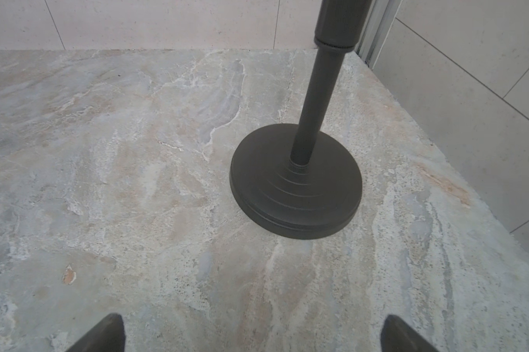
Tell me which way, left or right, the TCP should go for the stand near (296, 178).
right
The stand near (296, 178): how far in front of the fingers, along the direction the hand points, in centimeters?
12.6 centimeters
